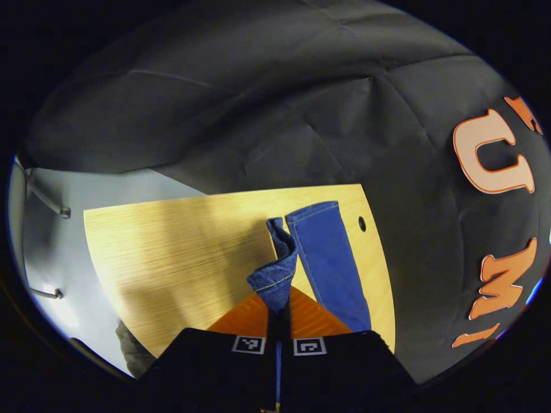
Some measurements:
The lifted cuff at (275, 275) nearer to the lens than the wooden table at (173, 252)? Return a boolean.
True

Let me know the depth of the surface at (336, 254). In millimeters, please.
371 mm.

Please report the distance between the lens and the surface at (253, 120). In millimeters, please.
588 mm.

